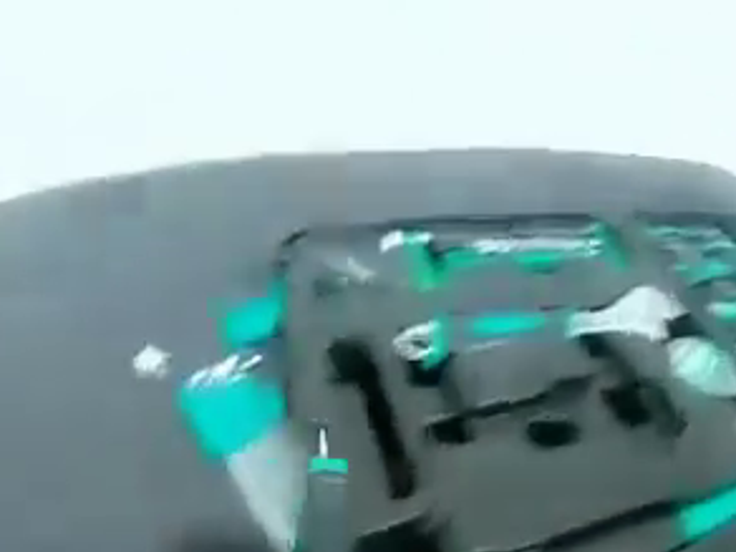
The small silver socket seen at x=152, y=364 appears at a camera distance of three hundred twelve millimetres.
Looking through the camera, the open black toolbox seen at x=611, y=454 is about two hundred twenty-five millimetres away.
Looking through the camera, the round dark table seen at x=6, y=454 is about two hundred forty-four millimetres away.
